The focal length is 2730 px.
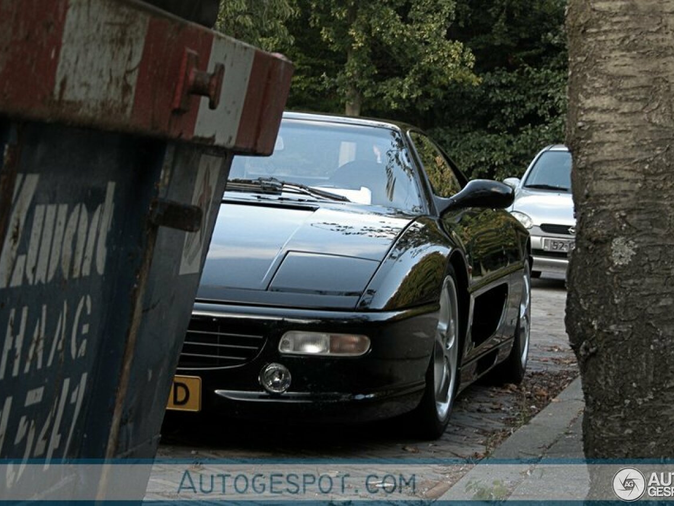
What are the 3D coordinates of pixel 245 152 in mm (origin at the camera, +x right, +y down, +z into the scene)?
(-185, -205, 5536)

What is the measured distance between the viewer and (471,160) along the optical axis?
67469mm

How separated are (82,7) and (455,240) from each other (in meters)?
9.32

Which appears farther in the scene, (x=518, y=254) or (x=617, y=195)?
(x=518, y=254)

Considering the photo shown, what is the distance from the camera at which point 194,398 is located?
10.8 metres

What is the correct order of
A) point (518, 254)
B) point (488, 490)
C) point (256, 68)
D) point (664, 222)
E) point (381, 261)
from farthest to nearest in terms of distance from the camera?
point (518, 254), point (381, 261), point (488, 490), point (664, 222), point (256, 68)

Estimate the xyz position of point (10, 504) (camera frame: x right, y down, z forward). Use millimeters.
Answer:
(-519, 400, 4340)

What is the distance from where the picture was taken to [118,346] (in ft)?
16.1

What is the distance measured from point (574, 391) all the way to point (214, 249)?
4077mm

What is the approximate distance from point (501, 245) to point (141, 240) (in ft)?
33.9

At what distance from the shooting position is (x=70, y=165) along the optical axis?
169 inches

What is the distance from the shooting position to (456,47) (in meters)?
67.3

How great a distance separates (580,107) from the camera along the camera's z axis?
26.2 feet

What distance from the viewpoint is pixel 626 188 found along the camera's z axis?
7.82m

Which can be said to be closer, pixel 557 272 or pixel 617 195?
pixel 617 195

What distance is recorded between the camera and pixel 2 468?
13.9 feet

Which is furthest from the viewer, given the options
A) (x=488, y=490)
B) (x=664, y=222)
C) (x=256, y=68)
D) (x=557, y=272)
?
(x=557, y=272)

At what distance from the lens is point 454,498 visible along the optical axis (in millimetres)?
9740

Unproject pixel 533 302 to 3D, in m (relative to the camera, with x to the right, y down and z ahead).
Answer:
(1.96, 0.50, 27.20)

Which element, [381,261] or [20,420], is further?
[381,261]

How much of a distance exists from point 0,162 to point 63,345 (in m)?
0.84

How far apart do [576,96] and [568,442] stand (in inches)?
168

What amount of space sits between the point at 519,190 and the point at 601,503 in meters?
24.6
